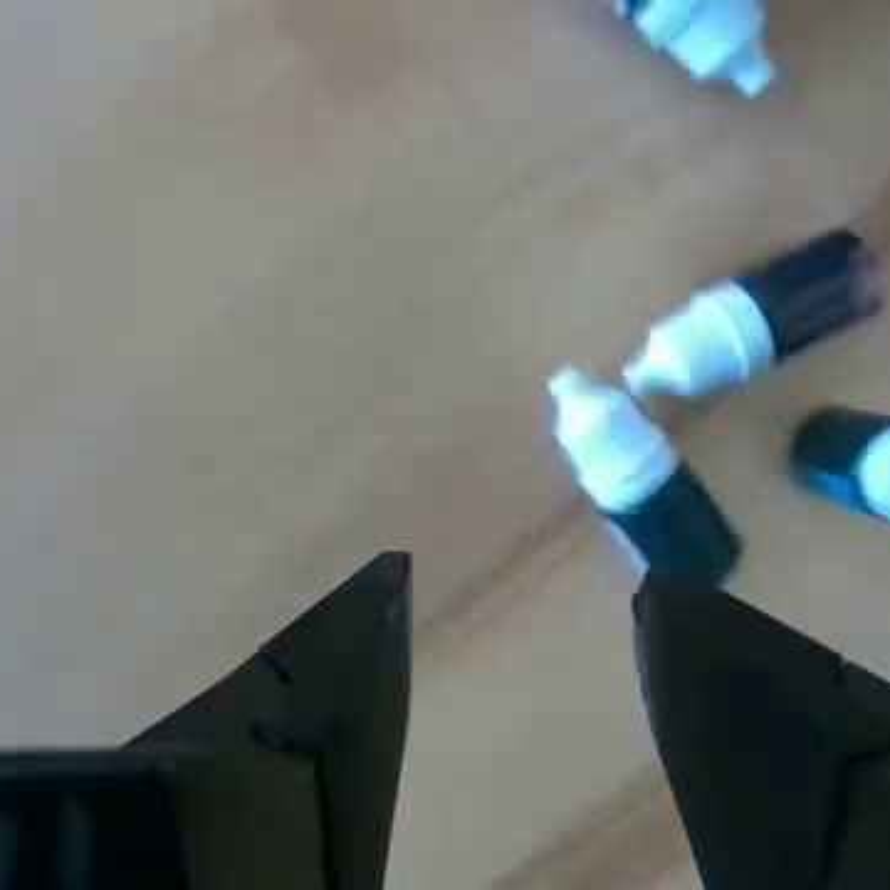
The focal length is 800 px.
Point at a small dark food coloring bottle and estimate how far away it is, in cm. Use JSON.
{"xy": [762, 312], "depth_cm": 13.0}
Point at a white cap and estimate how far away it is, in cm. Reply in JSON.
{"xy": [614, 443], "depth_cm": 13.3}
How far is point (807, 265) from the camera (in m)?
0.133
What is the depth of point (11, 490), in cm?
12.4
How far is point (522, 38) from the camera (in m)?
0.126
